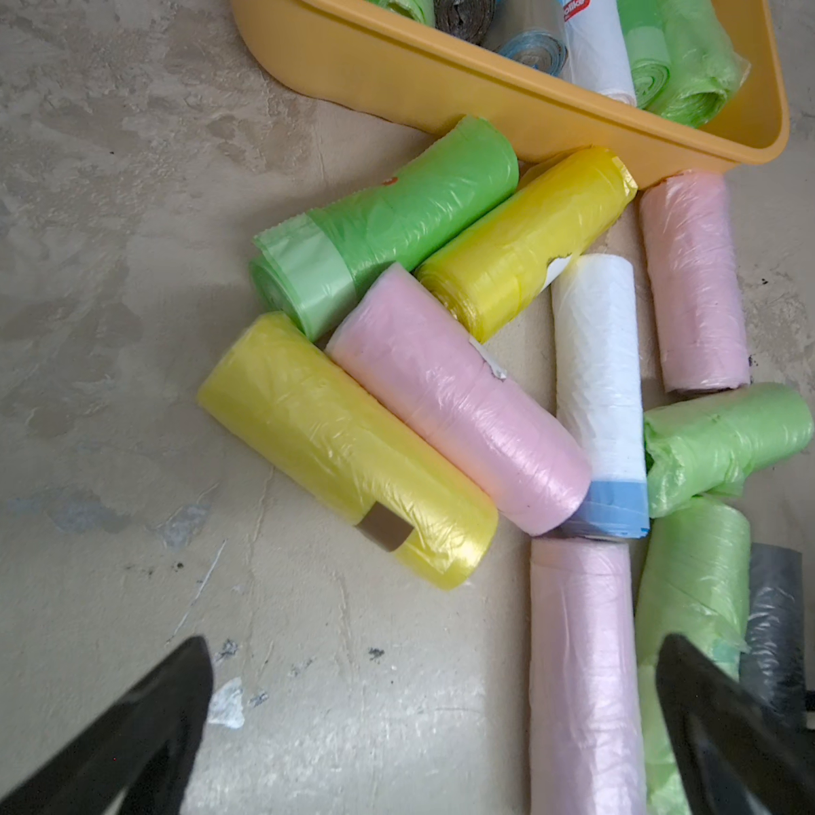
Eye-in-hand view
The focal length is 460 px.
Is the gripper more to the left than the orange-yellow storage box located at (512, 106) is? Yes
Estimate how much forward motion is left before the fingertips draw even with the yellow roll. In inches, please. 3.3 inches
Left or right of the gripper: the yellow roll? Left
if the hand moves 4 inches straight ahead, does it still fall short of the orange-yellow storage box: Yes
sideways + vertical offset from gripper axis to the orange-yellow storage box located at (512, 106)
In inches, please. Right: 1.5 inches / up: 4.2 inches
